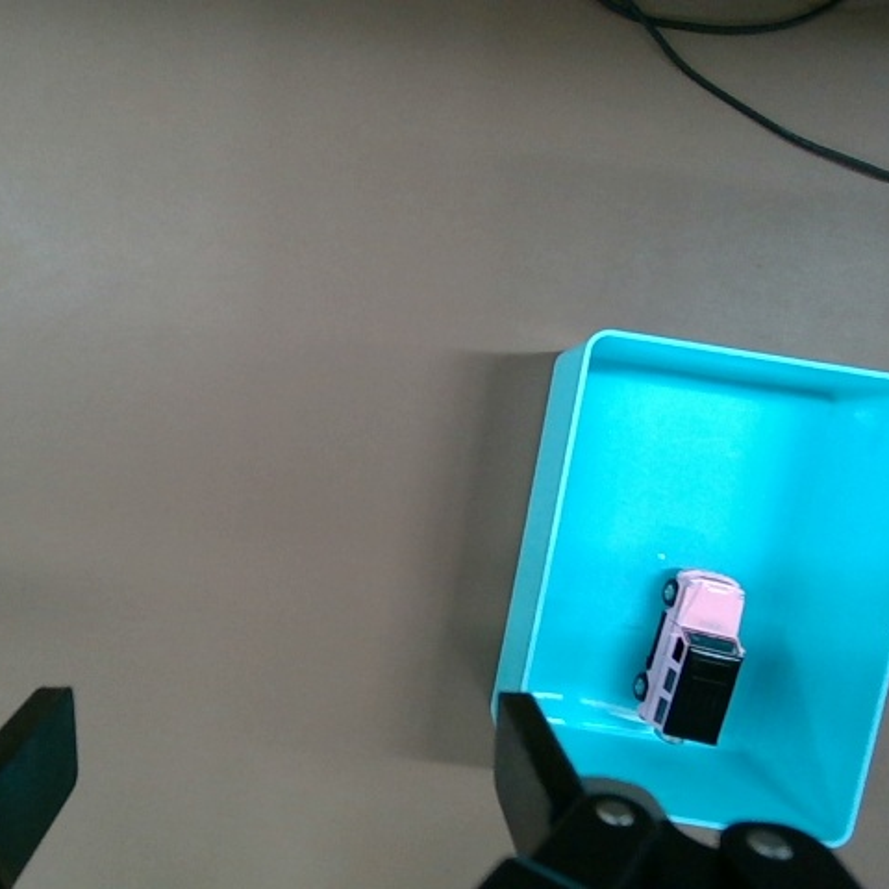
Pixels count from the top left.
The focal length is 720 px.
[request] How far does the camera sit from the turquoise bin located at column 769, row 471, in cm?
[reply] around 55.8 centimeters
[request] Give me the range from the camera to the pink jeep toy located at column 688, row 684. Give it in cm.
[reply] around 52.9 centimeters
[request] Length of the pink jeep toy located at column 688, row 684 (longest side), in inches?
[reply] around 5.1 inches
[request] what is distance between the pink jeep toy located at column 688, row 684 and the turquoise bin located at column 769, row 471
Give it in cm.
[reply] around 17.8 centimeters
